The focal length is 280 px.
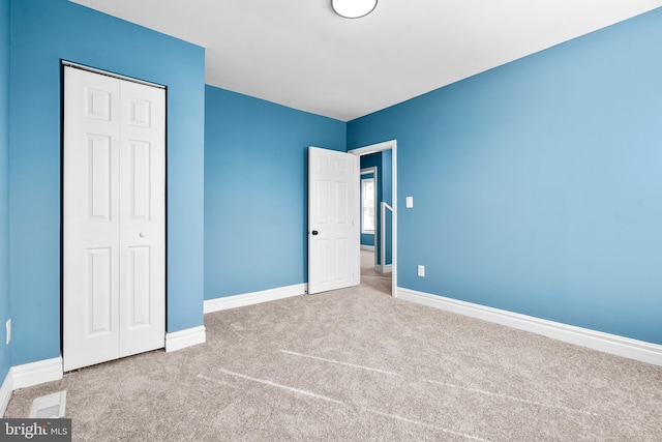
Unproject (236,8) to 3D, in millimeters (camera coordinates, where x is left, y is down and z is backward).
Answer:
(681, -1525, -2047)

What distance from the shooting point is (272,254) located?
3766 millimetres

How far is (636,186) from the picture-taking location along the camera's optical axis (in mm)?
2117

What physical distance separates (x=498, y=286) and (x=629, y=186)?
130 centimetres

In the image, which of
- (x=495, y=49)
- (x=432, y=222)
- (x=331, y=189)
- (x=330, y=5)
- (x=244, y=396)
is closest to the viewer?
(x=244, y=396)

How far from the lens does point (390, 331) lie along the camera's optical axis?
266 centimetres

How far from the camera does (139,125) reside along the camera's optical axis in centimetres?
217

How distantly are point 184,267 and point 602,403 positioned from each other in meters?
2.94

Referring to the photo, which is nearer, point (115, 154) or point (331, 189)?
point (115, 154)

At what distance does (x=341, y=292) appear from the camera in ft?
13.3

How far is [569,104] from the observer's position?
95.4 inches

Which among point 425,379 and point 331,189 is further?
point 331,189

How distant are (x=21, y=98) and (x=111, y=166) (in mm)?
583

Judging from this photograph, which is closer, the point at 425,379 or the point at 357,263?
the point at 425,379

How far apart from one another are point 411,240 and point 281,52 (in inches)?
101

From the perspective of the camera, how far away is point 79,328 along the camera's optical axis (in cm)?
197

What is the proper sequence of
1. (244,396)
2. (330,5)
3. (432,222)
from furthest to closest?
(432,222)
(330,5)
(244,396)

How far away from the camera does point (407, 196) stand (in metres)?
3.73

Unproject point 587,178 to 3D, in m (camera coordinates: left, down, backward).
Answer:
(-2.10, -0.35, -2.34)

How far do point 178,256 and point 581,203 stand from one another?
11.0ft

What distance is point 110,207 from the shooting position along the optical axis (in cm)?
207

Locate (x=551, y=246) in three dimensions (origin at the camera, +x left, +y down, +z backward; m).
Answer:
(-1.96, 0.23, -2.53)

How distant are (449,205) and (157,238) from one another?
2.94 m
